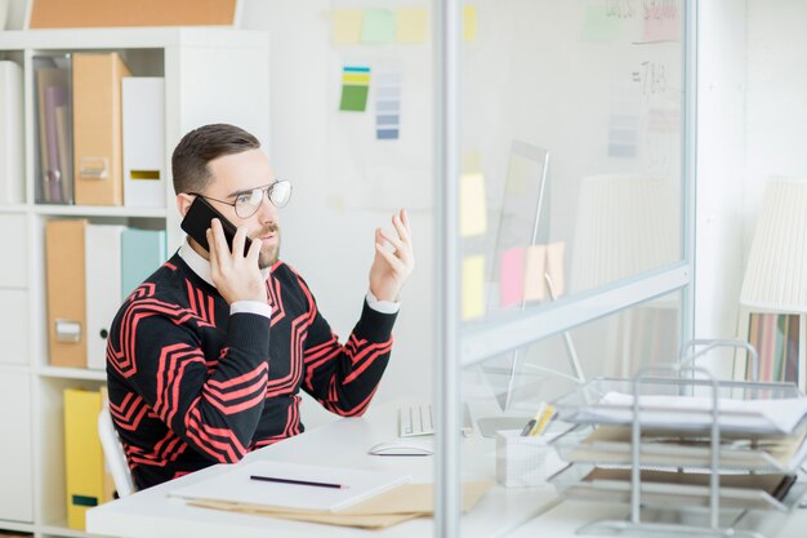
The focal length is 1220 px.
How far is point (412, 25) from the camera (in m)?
3.46
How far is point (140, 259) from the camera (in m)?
3.40
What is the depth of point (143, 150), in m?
3.40
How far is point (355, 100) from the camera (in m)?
3.55
